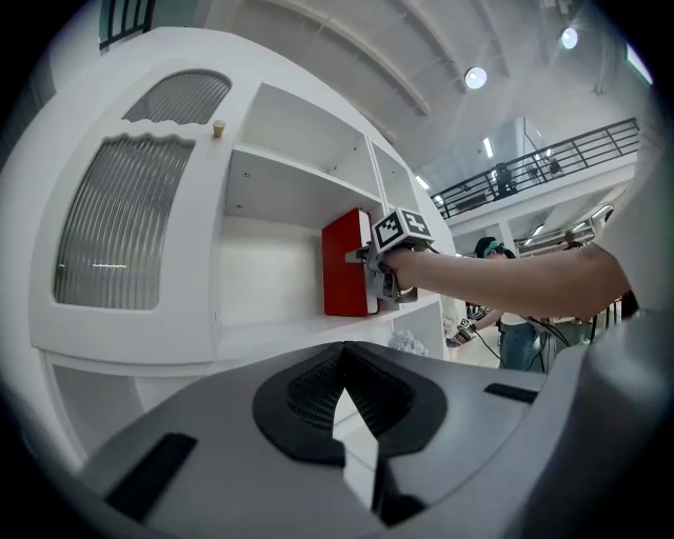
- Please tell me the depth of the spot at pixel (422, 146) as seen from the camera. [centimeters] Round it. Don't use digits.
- Three hundred sixty-two centimetres
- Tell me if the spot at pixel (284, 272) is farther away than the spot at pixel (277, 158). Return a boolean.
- True
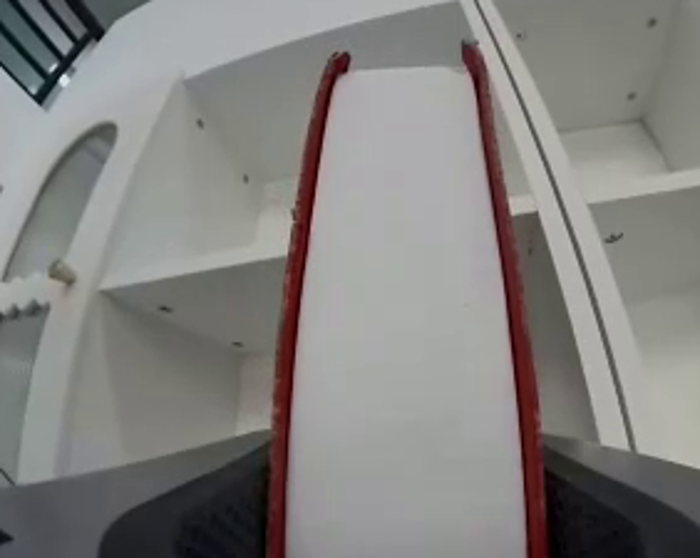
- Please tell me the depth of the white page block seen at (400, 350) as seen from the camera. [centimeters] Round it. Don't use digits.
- Eight centimetres
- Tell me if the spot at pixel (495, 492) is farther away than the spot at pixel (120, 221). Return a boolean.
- False
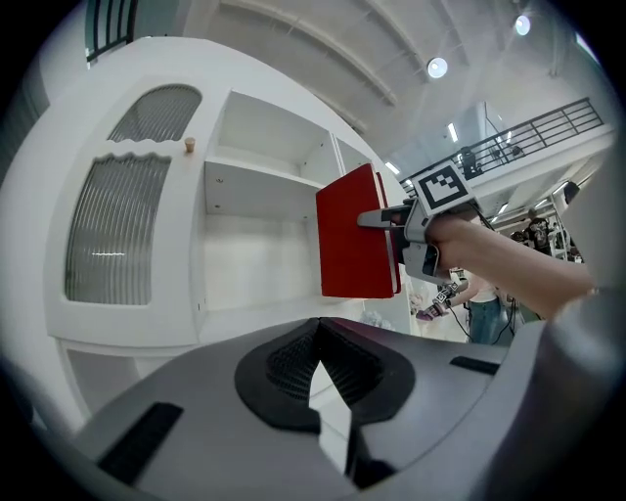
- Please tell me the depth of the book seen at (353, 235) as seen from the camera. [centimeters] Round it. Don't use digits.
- Twenty-nine centimetres
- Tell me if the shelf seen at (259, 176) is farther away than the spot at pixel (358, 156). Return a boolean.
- False
